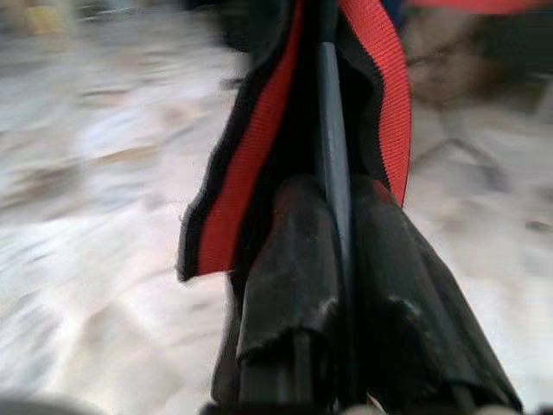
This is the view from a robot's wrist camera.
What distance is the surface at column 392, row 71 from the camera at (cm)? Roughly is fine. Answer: I'd estimate 10 cm.
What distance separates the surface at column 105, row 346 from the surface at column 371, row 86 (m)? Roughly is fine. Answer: ~0.95 m
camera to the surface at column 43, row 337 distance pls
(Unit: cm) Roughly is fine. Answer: Roughly 87 cm.
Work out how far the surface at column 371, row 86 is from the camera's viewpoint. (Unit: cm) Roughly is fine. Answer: The surface at column 371, row 86 sits about 10 cm away.
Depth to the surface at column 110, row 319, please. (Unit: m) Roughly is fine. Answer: Maybe 0.90 m.
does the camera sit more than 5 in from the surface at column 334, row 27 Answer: nope
